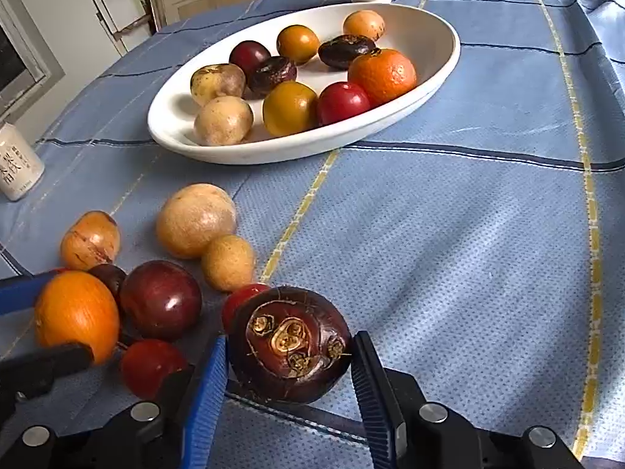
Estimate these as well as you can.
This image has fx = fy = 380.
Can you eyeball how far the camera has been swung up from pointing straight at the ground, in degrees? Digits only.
43

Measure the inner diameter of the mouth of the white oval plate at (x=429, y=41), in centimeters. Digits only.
24.8

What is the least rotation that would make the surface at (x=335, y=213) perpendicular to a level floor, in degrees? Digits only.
90

